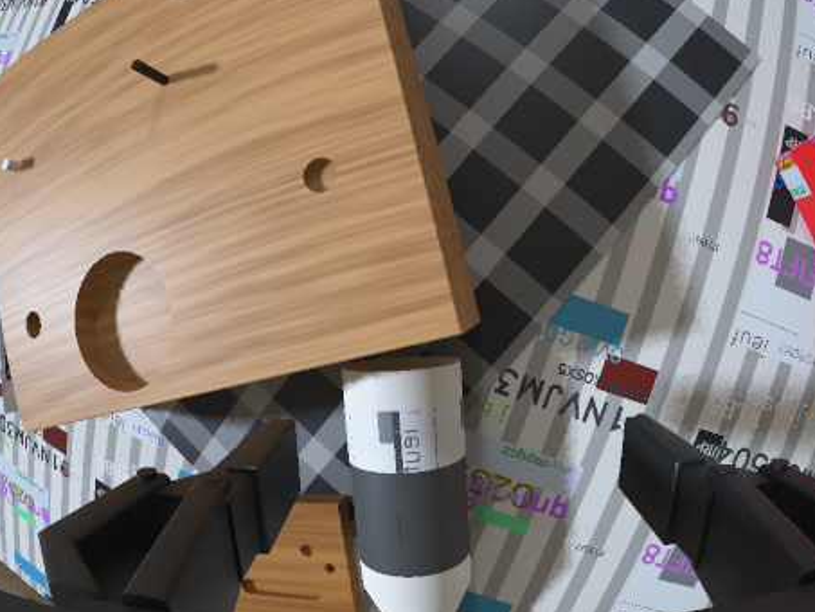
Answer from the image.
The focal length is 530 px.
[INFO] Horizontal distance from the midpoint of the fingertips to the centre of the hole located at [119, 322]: 13.9 cm
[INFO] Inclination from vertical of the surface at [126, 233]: 90°
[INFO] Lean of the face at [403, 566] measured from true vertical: 89°
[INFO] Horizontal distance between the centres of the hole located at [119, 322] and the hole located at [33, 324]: 5.8 cm
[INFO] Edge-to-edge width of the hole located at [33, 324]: 1.2 cm
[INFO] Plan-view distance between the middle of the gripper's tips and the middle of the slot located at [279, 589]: 15.1 cm
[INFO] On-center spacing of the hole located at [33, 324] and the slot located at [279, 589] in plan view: 16.9 cm
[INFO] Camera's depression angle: 78°
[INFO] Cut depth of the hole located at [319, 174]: 0.4 cm
